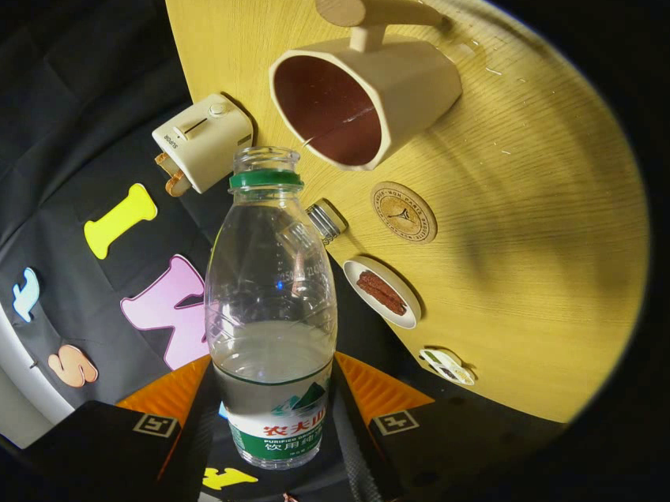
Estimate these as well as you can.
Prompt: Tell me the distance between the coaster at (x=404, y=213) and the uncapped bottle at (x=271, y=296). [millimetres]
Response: 250 mm

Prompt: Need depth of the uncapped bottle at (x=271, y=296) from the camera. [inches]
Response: 3.7 in

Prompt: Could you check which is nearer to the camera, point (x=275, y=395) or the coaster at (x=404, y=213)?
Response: point (x=275, y=395)

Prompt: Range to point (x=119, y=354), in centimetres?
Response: 51.2 cm

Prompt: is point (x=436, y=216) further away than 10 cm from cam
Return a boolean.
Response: true

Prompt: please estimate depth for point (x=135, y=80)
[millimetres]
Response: 468 mm

